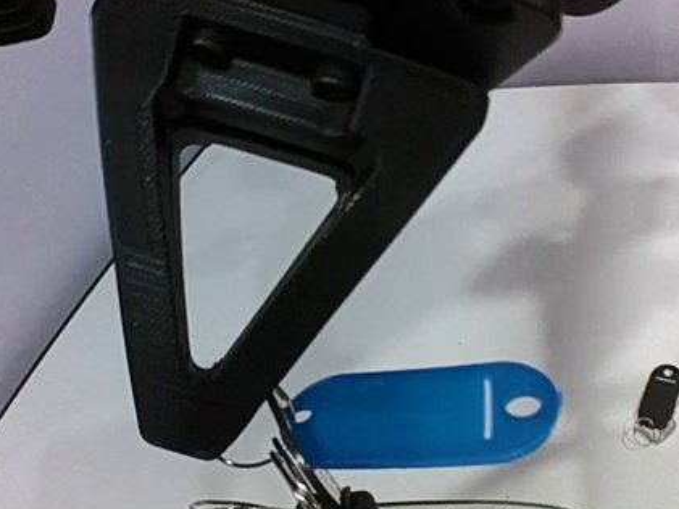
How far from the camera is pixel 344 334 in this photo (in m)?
0.438

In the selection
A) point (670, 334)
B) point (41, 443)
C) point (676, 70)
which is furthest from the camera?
point (676, 70)

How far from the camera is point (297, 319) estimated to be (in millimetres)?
91

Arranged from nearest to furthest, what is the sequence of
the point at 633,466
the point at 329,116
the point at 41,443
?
1. the point at 329,116
2. the point at 633,466
3. the point at 41,443

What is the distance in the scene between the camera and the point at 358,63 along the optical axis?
8.0 centimetres

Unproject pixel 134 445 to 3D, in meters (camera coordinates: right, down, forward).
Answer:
(-0.170, 0.162, 0.425)

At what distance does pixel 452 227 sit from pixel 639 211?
0.164 meters

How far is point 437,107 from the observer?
8.2 centimetres

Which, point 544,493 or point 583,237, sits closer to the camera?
point 544,493

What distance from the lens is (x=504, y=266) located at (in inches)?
16.78

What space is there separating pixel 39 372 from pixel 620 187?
0.609 m

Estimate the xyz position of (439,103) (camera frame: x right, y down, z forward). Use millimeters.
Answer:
(16, -23, 82)

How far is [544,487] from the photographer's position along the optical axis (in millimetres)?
294

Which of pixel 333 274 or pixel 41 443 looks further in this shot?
pixel 41 443

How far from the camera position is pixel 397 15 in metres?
0.071

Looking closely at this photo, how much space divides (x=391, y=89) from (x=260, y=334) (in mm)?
45

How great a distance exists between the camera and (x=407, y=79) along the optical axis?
8.1cm

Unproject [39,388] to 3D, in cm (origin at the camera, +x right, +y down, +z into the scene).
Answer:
(-31.6, 14.8, 51.8)

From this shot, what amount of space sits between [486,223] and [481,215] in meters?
0.011

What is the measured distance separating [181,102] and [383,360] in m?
0.341

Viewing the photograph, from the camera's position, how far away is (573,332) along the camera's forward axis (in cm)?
36.2

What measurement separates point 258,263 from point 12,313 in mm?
300

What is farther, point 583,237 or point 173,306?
point 583,237
